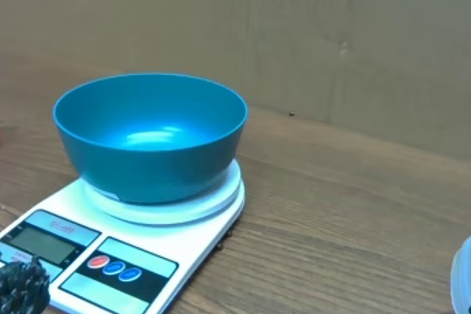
1. Viewed in portrait after an anticlockwise quarter-turn, does the red button @ [97, 262] lie toward the bottom or top?
bottom
2. If a curtain were drawn across the photo starting from the left edge, would the white scale @ [122, 253] be hidden before the centre is?
yes
3. Which word, right or left, makes 'the red button @ [97, 262] is not to the ___ of the gripper' false from the camera's view?
left
